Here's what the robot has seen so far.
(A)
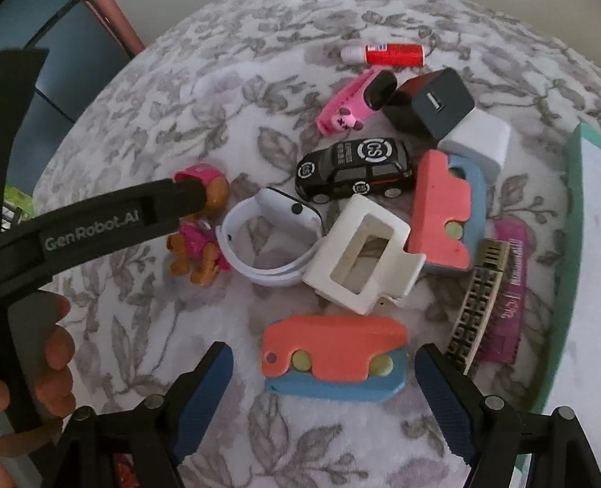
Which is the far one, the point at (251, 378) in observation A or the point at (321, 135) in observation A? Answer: The point at (321, 135) in observation A.
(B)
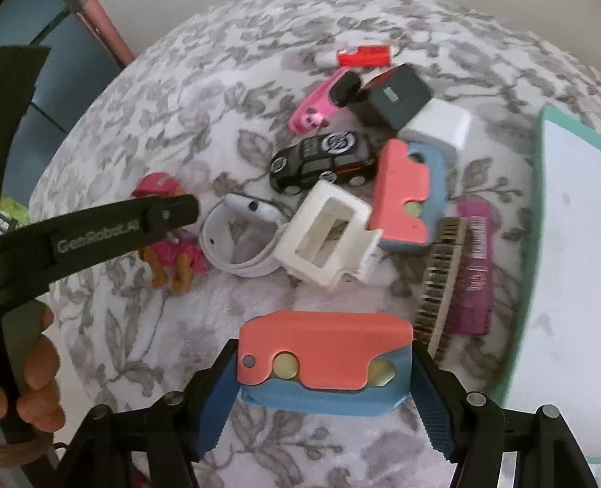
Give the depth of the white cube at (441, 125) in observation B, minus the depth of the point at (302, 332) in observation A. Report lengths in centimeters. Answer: 2.3 centimeters.
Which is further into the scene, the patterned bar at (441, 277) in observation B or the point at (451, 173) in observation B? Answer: The point at (451, 173) in observation B.
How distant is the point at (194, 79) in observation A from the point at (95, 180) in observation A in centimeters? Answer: Roughly 17.8 centimeters.
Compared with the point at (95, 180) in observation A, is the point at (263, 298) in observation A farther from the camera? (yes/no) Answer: No.
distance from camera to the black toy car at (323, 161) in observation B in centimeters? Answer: Roughly 16.4 centimeters.
